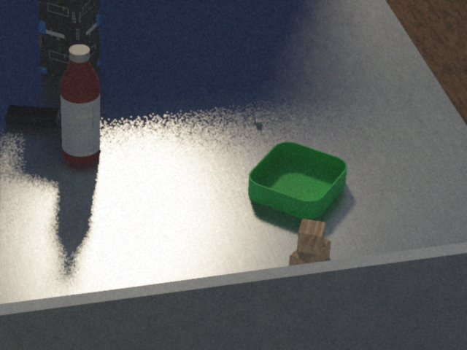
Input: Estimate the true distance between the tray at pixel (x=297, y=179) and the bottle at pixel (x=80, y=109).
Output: Somewhere around 34 cm.
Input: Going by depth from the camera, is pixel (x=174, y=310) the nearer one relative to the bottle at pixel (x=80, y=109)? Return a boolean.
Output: True
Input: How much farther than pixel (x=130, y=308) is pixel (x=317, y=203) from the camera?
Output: I'd say 41 cm.
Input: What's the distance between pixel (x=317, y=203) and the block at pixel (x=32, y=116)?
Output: 48 cm
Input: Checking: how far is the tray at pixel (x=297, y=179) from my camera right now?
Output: Roughly 242 cm from the viewpoint.
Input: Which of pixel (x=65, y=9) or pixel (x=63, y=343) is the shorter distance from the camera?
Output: Pixel (x=63, y=343) is in front.
